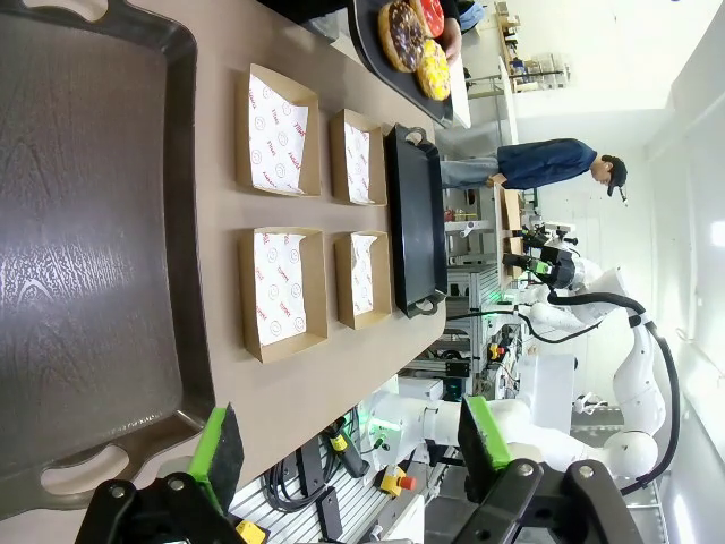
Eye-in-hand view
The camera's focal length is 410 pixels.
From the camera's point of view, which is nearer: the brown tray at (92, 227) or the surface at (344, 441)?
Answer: the brown tray at (92, 227)
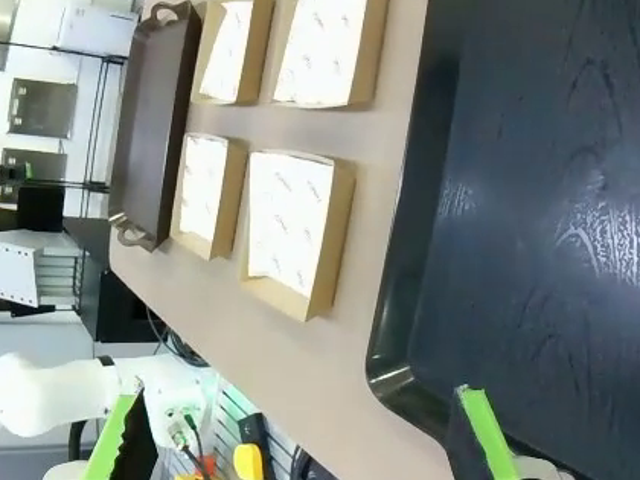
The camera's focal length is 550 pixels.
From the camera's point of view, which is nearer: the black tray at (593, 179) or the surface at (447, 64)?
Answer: the black tray at (593, 179)
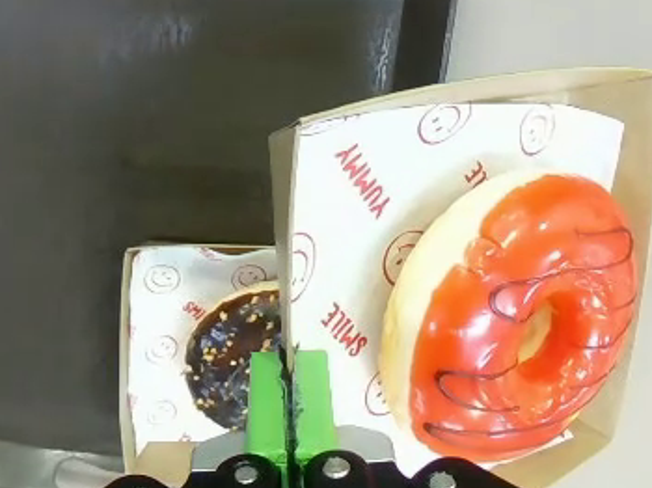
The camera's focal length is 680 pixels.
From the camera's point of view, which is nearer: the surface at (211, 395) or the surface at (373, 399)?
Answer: the surface at (373, 399)
